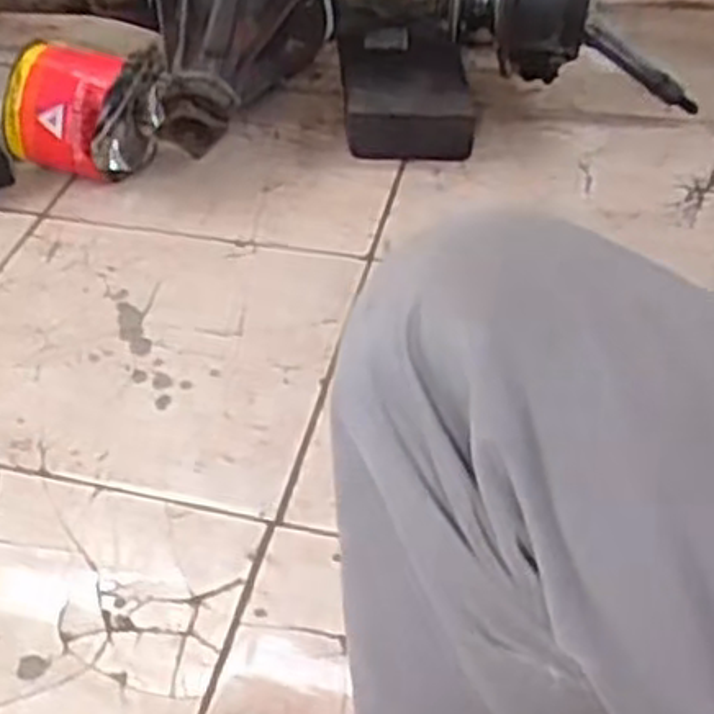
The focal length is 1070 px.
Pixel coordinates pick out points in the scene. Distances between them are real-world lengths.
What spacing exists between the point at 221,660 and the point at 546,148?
0.883 m

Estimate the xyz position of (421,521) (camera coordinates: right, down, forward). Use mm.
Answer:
(23, 63, 429)

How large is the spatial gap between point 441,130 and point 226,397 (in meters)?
0.532

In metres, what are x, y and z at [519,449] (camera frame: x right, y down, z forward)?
(0.052, 0.030, 0.375)

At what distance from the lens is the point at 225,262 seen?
1.229 meters

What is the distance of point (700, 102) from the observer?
4.862 ft

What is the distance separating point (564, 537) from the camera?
384 millimetres

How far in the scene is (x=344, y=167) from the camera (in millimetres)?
1402

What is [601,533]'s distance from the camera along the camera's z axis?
0.384 metres

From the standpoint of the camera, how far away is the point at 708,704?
0.396 metres

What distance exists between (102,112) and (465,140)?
0.470 meters

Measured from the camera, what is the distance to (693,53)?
163.9cm

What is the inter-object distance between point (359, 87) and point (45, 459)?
0.700m

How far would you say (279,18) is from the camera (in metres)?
1.433

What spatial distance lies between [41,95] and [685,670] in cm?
109.6

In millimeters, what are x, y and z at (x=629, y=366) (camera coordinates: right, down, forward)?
(89, 2, 381)

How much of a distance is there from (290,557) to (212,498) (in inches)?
3.94

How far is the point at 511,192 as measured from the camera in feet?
4.503
